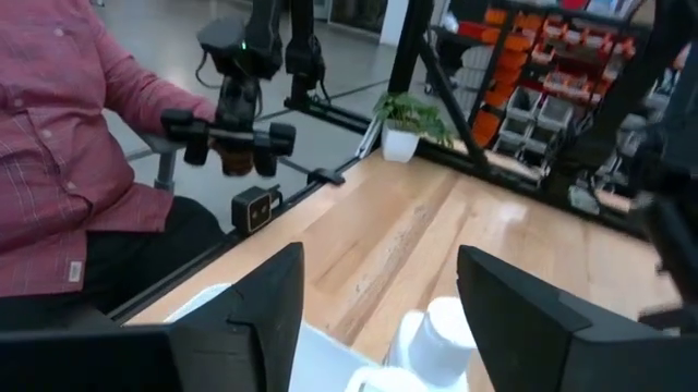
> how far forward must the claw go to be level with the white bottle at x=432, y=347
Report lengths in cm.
Close to 2.6 centimeters.
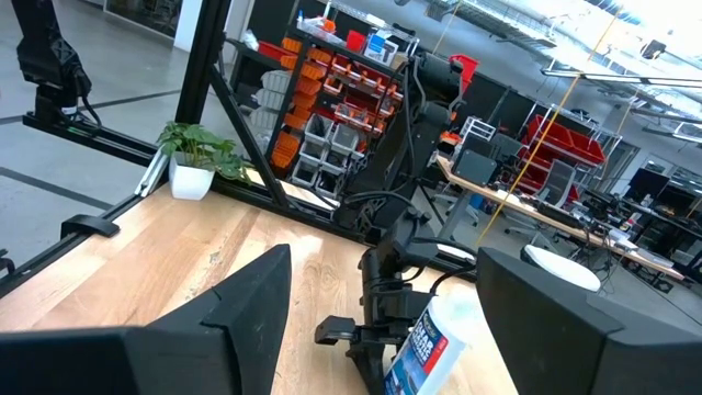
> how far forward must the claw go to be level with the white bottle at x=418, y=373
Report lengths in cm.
Close to 18.7 centimeters.
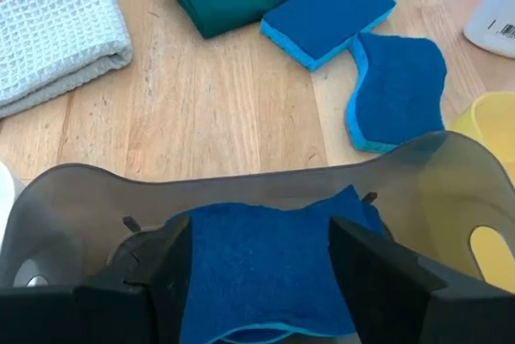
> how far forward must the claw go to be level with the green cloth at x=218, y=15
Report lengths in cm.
Close to 19.0 centimeters.
